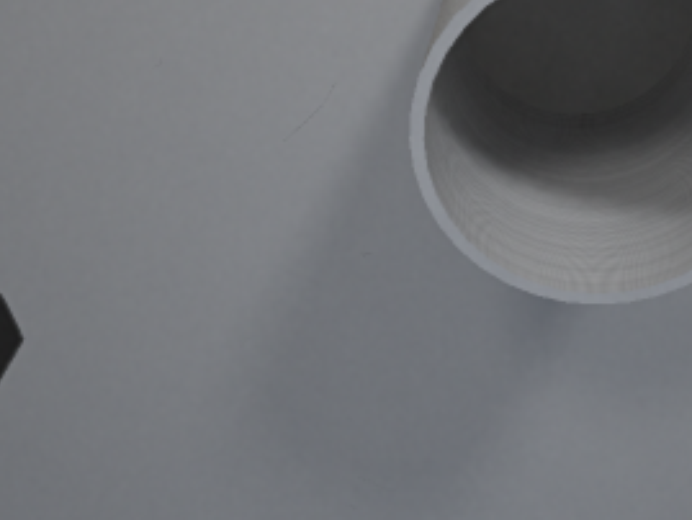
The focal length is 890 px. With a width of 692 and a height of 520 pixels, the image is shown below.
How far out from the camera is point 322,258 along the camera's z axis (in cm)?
34.2

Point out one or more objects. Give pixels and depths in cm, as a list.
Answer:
- mug [618, 83]: 28.0 cm

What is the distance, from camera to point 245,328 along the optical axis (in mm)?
365

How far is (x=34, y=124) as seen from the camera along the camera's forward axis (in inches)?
13.09

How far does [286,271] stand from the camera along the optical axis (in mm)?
348

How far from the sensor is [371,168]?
0.32 metres
